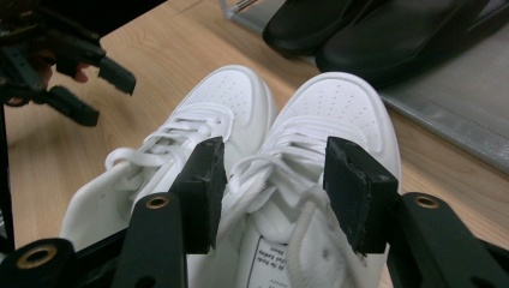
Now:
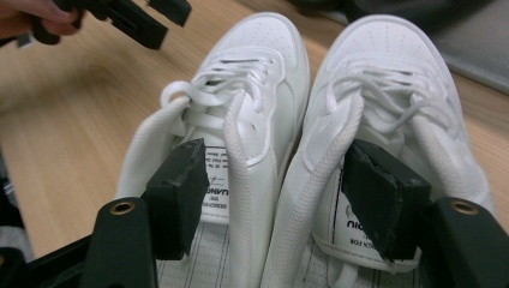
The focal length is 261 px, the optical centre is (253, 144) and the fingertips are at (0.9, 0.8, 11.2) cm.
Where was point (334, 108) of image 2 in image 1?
[235, 189]
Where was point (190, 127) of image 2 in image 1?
[144, 180]
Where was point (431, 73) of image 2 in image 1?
[362, 141]
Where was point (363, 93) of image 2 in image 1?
[273, 170]
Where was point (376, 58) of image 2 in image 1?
[313, 123]
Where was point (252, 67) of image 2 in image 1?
[194, 131]
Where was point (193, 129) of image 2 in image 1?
[146, 182]
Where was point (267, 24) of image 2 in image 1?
[231, 77]
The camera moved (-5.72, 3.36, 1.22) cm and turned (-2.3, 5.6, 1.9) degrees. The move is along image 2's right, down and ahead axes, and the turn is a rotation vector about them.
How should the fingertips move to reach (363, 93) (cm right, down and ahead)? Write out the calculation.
In image 1: (273, 170)
Lens distortion: small
With the camera's turn undone = (273, 170) rotated by (2.3, -5.6, -1.9) degrees = (248, 159)
Shift in x = 248 − 363 = -115 px
Pixels from centre = 248 − 253 = -5 px
Depth = (focal length × move right − pixels from centre × move ahead) ÷ shift = (261 × (-5.72) − (-5) × 1.22) ÷ (-115) = (-1492.92 − (-6.1)) ÷ (-115) = -1486.82 ÷ (-115) = 12.9 cm
Right of the camera = (x − centre x) × depth ÷ focal length = (363 − 253) × 12.9 ÷ 261 = 5.4 cm
Down from the camera = (y − centre y) × depth ÷ focal length = (93 − 144) × 12.9 ÷ 261 = -2.5 cm
Offset = (right, down, depth) − fingertips = (5.4, -2.5, 12.9) − (0.9, 0.8, 11.2) = (4.5, -3.3, 1.7) cm
Would closing now pinch that exact spot? no
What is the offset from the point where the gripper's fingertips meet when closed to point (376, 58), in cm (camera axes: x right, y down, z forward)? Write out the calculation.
In image 1: (313, 123)
Lens distortion: small
With the camera's turn undone = (313, 123) rotated by (2.3, -5.6, -1.9) degrees = (286, 111)
Shift in x = 286 − 376 = -90 px
Pixels from centre = 286 − 253 = 33 px
Depth = (focal length × move right − pixels from centre × move ahead) ÷ shift = (261 × (-5.72) − 33 × 1.22) ÷ (-90) = (-1492.92 − 40.26) ÷ (-90) = -1533.18 ÷ (-90) = 17.0 cm
Right of the camera = (x − centre x) × depth ÷ focal length = (376 − 253) × 17.0 ÷ 261 = 8.0 cm
Down from the camera = (y − centre y) × depth ÷ focal length = (58 − 144) × 17.0 ÷ 261 = -5.6 cm
Offset = (right, down, depth) − fingertips = (8.0, -5.6, 17.0) − (0.9, 0.8, 11.2) = (7.1, -6.4, 5.8) cm
Would closing now pinch that exact spot? no
